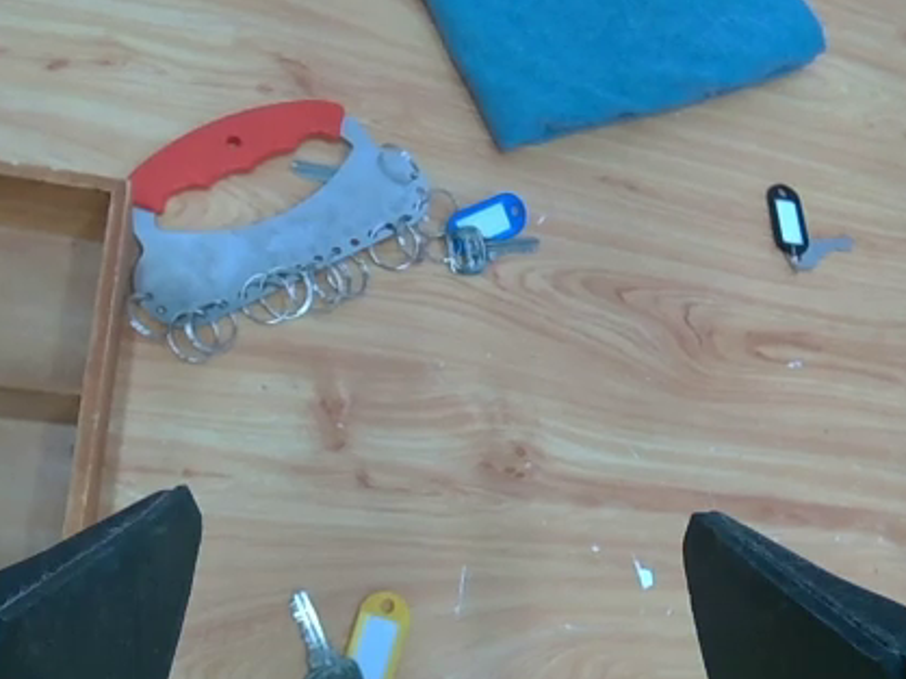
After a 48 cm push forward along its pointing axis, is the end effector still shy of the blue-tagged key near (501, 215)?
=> No.
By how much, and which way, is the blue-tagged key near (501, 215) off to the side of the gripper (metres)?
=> Right: 0.026 m.
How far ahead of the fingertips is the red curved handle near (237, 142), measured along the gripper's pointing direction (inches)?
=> 11.1 in.
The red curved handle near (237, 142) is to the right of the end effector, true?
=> No.
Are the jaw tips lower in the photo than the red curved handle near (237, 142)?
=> Yes.
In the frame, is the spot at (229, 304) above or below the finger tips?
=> Above.
